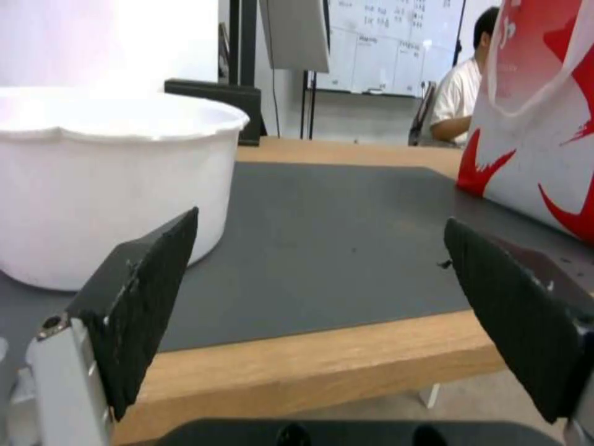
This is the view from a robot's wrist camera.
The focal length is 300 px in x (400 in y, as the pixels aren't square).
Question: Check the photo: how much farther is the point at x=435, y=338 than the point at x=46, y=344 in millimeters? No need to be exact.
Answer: 181mm

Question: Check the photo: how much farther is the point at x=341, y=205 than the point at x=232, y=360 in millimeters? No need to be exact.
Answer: 242mm

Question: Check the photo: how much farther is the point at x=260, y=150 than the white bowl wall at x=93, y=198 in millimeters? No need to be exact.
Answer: 475mm

